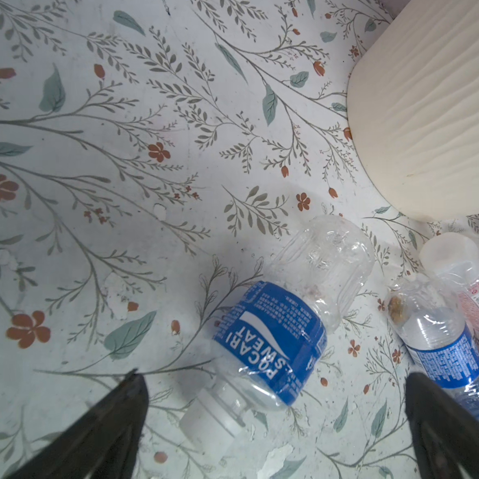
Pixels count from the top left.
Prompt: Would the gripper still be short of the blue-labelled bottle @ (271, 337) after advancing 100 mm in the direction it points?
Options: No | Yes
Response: No

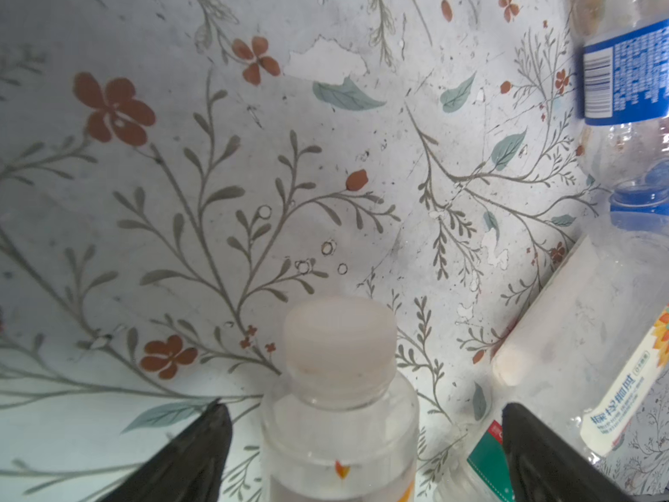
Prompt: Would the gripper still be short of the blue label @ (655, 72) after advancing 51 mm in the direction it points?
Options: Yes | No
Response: Yes

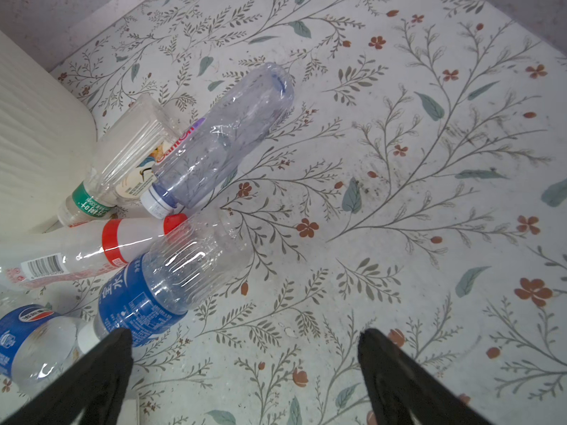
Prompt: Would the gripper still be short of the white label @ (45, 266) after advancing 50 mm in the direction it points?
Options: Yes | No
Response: Yes

